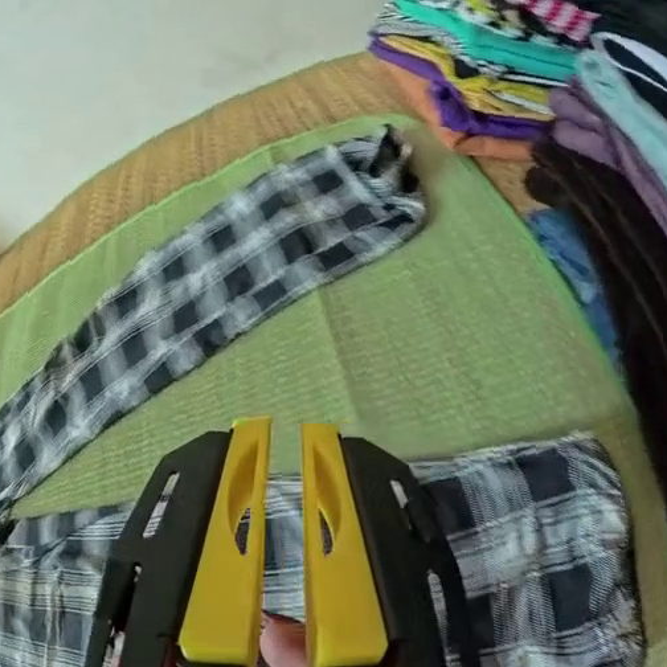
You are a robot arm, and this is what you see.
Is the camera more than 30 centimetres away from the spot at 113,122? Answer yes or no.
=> yes
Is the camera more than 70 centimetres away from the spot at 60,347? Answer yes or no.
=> no
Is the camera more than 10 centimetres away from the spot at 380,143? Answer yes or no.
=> yes
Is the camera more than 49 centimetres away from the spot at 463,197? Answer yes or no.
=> no
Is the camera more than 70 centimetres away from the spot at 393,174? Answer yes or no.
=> no
